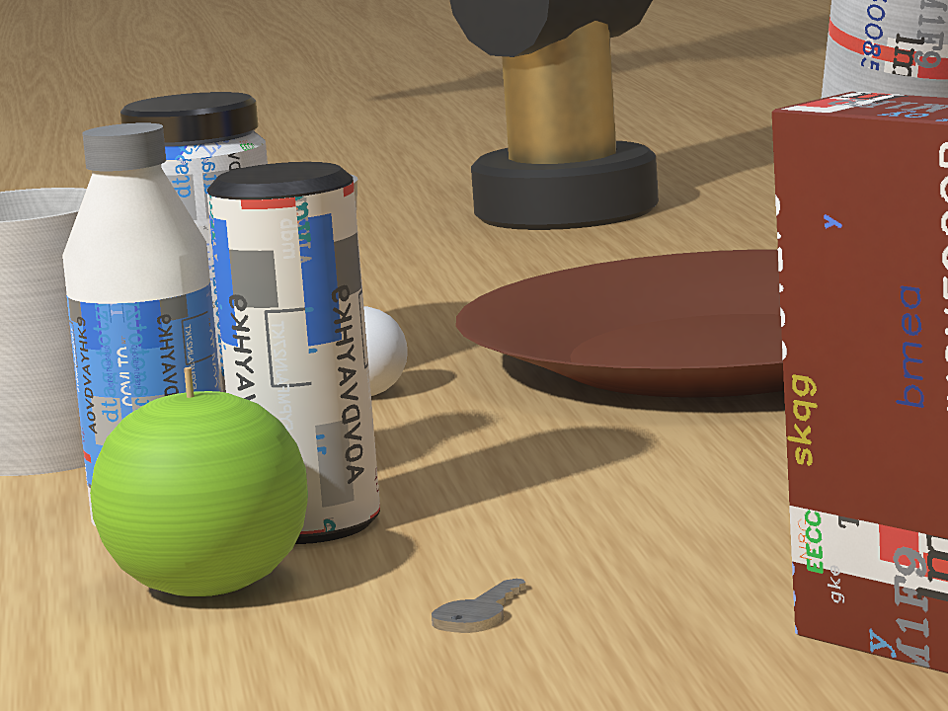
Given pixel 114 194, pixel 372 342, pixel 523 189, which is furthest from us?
pixel 523 189

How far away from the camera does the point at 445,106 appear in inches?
81.13

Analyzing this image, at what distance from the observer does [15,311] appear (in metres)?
1.092

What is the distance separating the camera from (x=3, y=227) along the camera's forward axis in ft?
3.556

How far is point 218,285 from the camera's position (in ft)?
3.211

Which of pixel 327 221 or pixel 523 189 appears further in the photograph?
pixel 523 189

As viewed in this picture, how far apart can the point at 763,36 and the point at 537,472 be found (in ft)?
4.401

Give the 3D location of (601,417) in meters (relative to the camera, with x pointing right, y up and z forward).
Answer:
(0.054, -0.026, 1.133)

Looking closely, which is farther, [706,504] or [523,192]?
[523,192]

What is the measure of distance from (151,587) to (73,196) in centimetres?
27.6

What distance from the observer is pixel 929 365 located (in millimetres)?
793

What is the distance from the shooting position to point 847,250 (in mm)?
806

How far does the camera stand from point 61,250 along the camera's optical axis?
109.3cm

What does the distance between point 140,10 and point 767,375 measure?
1922 mm

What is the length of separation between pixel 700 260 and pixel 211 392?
1.442 ft

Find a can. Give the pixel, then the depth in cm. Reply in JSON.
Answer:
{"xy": [300, 327], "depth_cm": 96.5}

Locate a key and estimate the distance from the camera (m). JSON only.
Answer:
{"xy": [477, 609], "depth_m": 0.891}

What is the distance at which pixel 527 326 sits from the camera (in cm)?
125.0

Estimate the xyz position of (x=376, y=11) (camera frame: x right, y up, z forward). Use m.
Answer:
(-0.099, 0.352, 2.760)
